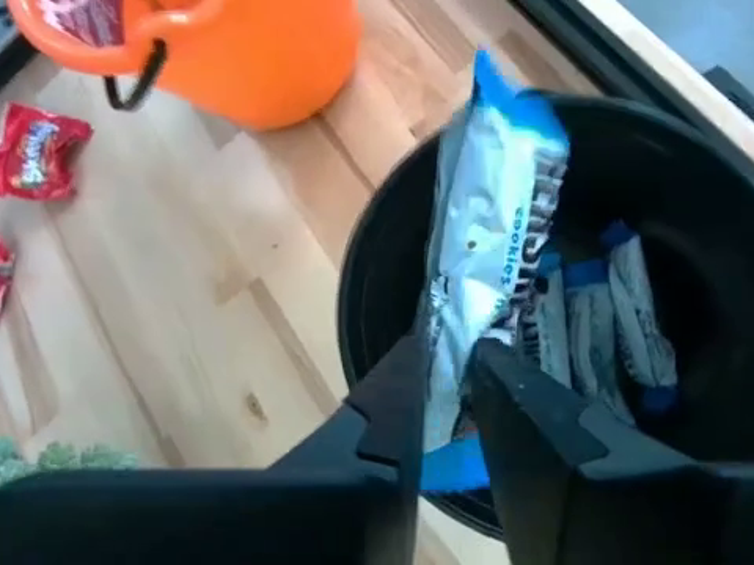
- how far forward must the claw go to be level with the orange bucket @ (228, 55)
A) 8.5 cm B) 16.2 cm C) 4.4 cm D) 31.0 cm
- B
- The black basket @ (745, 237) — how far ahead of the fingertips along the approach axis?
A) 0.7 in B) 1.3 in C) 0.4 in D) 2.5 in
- D
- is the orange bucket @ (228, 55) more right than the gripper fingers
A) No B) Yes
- A
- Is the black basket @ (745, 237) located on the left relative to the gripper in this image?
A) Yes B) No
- B
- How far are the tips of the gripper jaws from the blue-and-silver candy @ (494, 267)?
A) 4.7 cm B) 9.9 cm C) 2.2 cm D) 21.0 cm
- C
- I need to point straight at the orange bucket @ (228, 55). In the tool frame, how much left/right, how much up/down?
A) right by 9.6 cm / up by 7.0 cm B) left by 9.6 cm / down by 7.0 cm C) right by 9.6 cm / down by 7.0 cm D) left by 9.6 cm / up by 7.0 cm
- D
